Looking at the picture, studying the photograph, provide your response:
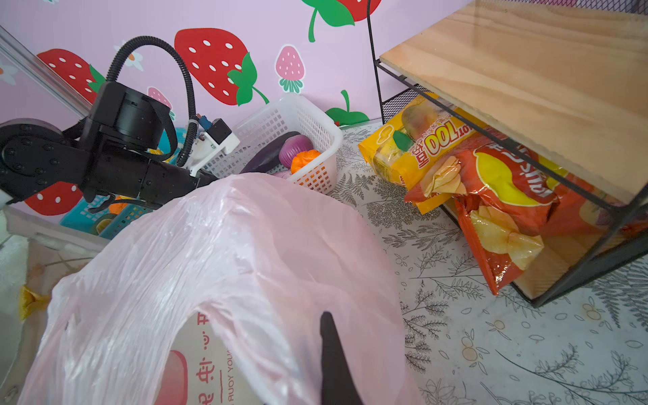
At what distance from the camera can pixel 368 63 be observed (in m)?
0.457

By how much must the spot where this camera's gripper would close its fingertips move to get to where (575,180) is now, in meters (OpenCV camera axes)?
(0.177, -0.061, 0.062)

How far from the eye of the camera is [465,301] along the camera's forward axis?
25.8cm

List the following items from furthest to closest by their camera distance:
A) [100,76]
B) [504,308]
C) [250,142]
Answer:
1. [100,76]
2. [250,142]
3. [504,308]

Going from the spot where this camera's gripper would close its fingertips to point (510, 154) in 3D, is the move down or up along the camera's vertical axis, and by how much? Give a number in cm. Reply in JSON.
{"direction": "up", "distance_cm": 8.6}

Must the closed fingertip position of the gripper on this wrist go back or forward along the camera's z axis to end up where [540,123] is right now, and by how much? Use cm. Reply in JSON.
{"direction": "forward", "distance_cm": 7.0}

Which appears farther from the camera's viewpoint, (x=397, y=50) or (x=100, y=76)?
(x=100, y=76)

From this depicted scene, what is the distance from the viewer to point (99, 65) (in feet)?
1.904

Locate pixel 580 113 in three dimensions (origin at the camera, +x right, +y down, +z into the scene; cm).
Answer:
(18.0, -5.4, 15.7)

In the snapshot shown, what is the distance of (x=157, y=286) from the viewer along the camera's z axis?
0.521ft

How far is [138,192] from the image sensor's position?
28.3 centimetres

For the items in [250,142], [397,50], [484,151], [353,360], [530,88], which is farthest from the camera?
[250,142]

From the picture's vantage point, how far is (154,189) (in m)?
0.292

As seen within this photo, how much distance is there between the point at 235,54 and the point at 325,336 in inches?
22.41

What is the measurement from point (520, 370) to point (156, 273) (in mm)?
326

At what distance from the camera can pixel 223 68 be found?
1.727 feet

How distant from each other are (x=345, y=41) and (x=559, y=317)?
48.4 centimetres

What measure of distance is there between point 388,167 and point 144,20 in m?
0.585

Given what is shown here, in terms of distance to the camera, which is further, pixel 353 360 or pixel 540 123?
pixel 540 123

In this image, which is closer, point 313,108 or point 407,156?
point 407,156

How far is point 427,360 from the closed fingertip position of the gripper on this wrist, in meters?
0.217

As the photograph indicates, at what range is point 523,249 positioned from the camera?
0.648ft

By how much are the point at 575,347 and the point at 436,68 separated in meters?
0.285

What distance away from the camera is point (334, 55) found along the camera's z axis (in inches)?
18.08

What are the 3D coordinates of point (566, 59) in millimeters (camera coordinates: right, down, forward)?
(205, -107, 188)

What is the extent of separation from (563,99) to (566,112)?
14mm

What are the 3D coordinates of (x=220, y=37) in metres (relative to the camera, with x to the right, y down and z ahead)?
(-0.210, -0.313, 0.477)
